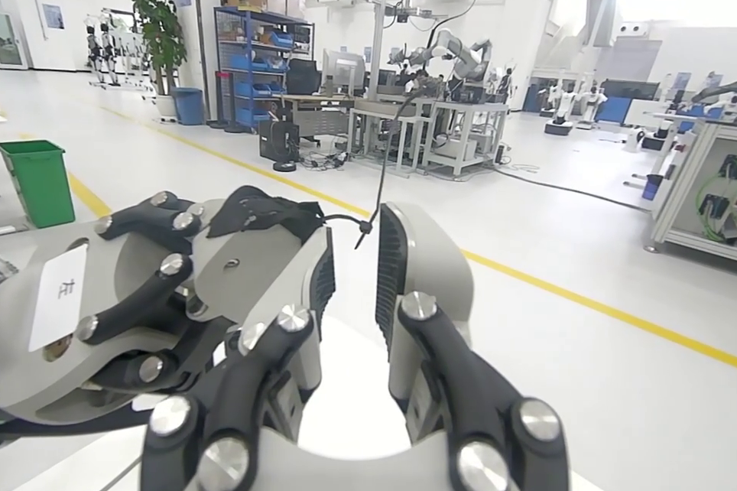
### longest dimension the green bin
Answer in m.
around 0.51 m

